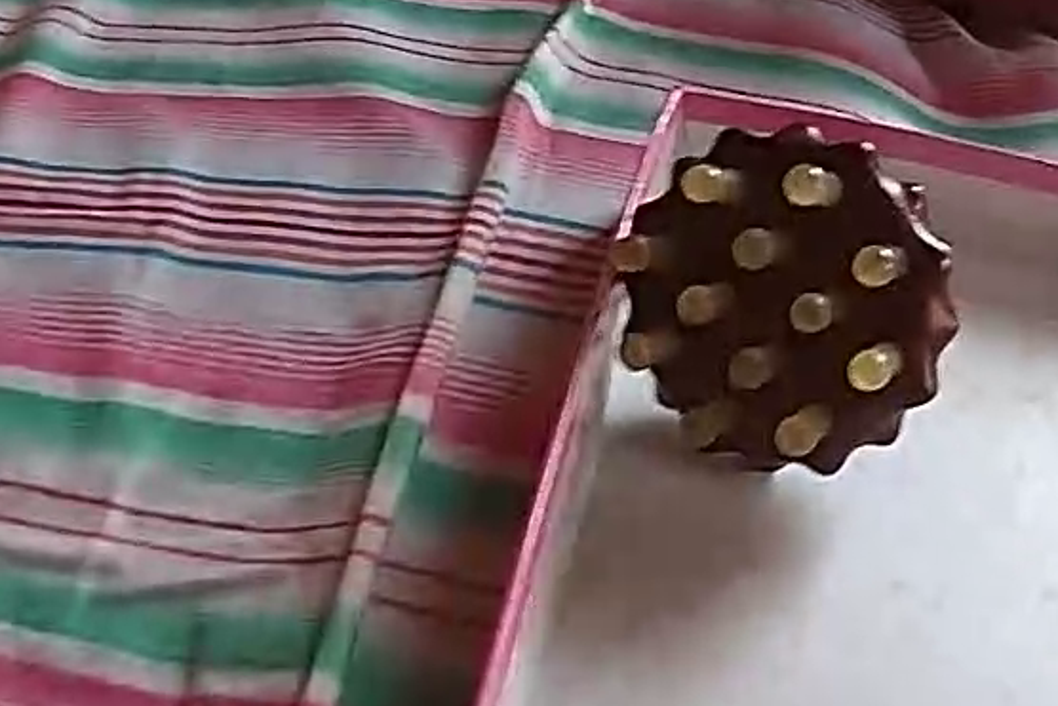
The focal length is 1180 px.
### In this gripper camera view, is the dark brown scalloped massage brush at (790, 282) too wide to fit between fingers that open to 85 mm?
no

### Which lateral direction should the dark brown scalloped massage brush at (790, 282) be displaced in so that it is horizontally centred in the frame, the camera remaining stationary?
left

